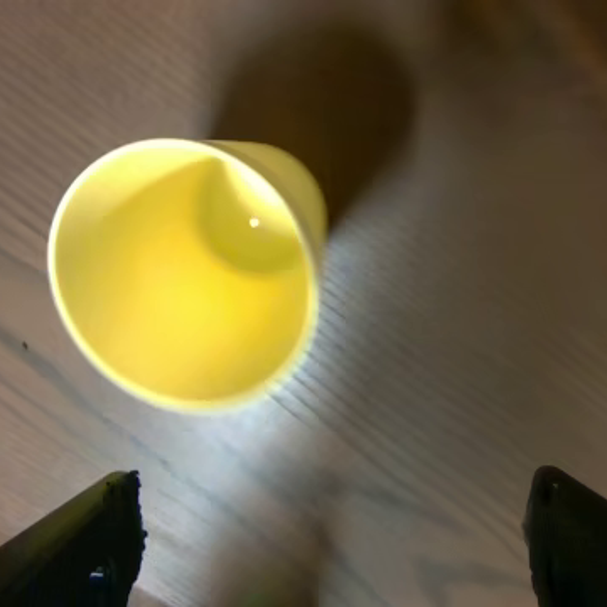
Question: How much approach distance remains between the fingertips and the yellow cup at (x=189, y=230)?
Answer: 14.0 cm along the approach axis.

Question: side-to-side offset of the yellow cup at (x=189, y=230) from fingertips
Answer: 5.3 cm left, approximately.

